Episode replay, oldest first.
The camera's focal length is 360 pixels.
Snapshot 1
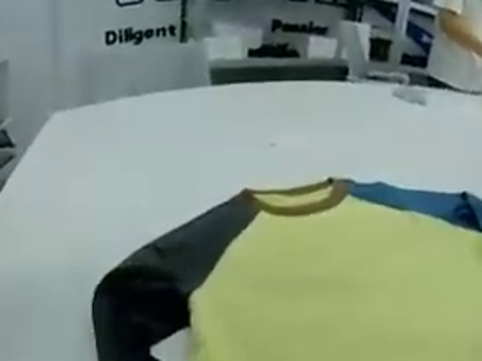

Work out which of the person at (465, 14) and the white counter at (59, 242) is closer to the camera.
white counter
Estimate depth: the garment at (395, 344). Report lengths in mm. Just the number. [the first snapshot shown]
227
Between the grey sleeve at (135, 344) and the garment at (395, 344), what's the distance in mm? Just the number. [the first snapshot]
194
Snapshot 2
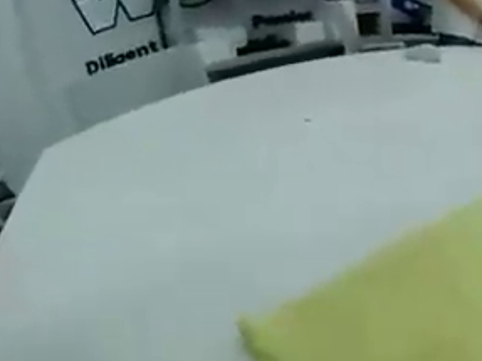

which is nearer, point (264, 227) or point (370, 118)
point (264, 227)
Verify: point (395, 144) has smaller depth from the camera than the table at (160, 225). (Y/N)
N
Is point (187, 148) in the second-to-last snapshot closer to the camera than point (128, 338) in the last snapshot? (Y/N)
N
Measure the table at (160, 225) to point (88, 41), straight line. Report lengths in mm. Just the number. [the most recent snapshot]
2447
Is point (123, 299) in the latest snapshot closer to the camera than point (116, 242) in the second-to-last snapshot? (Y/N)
Y
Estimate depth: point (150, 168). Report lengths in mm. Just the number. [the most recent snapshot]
482
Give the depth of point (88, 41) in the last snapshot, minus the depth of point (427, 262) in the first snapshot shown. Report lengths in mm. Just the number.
1948
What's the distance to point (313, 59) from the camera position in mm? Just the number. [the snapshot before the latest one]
2258
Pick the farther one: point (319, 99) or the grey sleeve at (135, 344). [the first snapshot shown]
point (319, 99)
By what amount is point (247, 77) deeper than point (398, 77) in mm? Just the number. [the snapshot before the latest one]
394
